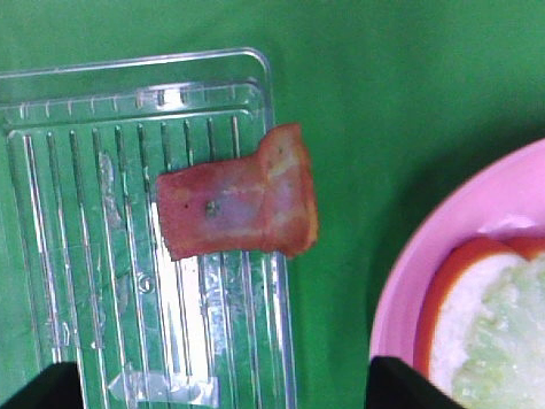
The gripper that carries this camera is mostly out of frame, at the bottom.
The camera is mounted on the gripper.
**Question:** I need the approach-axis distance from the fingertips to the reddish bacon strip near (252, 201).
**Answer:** 149 millimeters

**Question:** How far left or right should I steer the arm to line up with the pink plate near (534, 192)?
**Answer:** 138 millimeters to the right

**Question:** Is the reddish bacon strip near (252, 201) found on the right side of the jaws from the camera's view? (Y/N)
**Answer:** Y

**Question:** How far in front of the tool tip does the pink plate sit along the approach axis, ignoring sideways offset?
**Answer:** 137 millimeters

